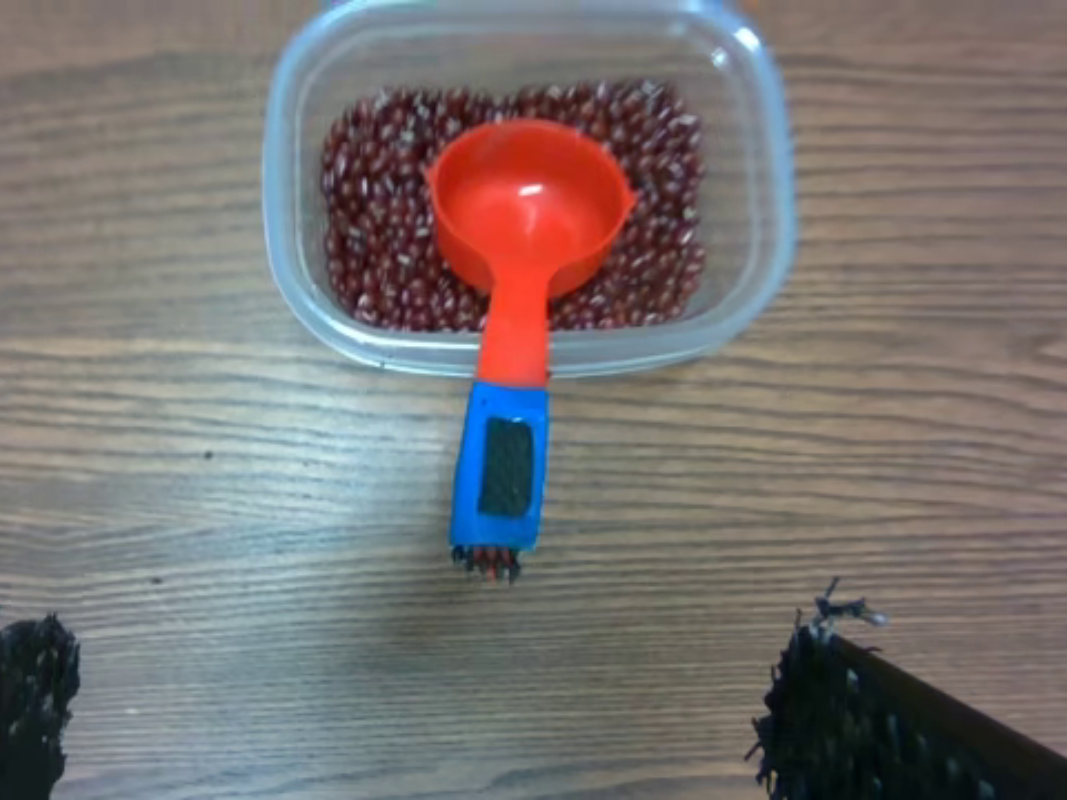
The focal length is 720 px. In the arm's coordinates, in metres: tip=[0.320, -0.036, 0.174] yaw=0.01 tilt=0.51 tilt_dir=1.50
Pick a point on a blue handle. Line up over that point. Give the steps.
Blue handle: at (499, 481)
Going straight down, the gripper lands at: (412, 524)
Error right in the image ≈ 0.020 m
Error up in the image ≈ 0.020 m
Image right, in the arm's axes = (cos(yaw), sin(yaw)) = (cos(0.01), sin(0.01)) = (1.000, 0.010)
Image up, in the arm's axes = (-sin(yaw), cos(yaw)) = (-0.010, 1.000)
Move = error right · image right + error up · image up = 0.020 · (1.000, 0.010) + 0.020 · (-0.010, 1.000) = (0.020, 0.020) m
New position = tip + move = (0.320, -0.036) + (0.020, 0.020) = (0.340, -0.016) m
Distance to move = √(0.020² + 0.020²) = 0.028 m
Lined up before the move (within 0.02 m)? 0.028 ≥ 0.02, so no
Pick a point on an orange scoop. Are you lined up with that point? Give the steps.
Orange scoop: at (534, 201)
Going straight down, the gripper lands at: (412, 524)
Error right in the image ≈ 0.042 m
Error up in the image ≈ 0.118 m
Image right, in the arm's axes = (cos(yaw), sin(yaw)) = (cos(0.01), sin(0.01)) = (1.000, 0.010)
Image up, in the arm's axes = (-sin(yaw), cos(yaw)) = (-0.010, 1.000)
Move = error right · image right + error up · image up = 0.042 · (1.000, 0.010) + 0.118 · (-0.010, 1.000) = (0.041, 0.118) m
New position = tip + move = (0.320, -0.036) + (0.041, 0.118) = (0.361, 0.082) m
Distance to move = √(0.041² + 0.118²) = 0.125 m
Lined up (within 0.02 m)? 0.125 ≥ 0.02, so no
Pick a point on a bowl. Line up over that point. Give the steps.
Bowl: at (494, 45)
Going straight down, the gripper lands at: (412, 524)
Error right in the image ≈ 0.025 m
Error up in the image ≈ 0.161 m
Image right, in the arm's axes = (cos(yaw), sin(yaw)) = (cos(0.01), sin(0.01)) = (1.000, 0.010)
Image up, in the arm's axes = (-sin(yaw), cos(yaw)) = (-0.010, 1.000)
Move = error right · image right + error up · image up = 0.025 · (1.000, 0.010) + 0.161 · (-0.010, 1.000) = (0.023, 0.161) m
New position = tip + move = (0.320, -0.036) + (0.023, 0.161) = (0.343, 0.125) m
Distance to move = √(0.023² + 0.161²) = 0.163 m
Lined up before the move (within 0.02 m)? 0.163 ≥ 0.02, so no
